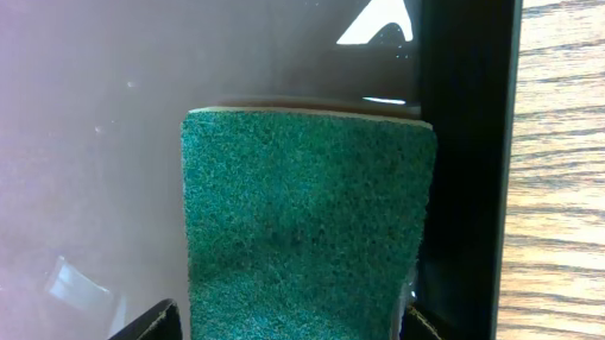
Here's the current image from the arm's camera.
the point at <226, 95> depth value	4 inches
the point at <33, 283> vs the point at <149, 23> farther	The point at <33, 283>
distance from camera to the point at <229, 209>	3 inches
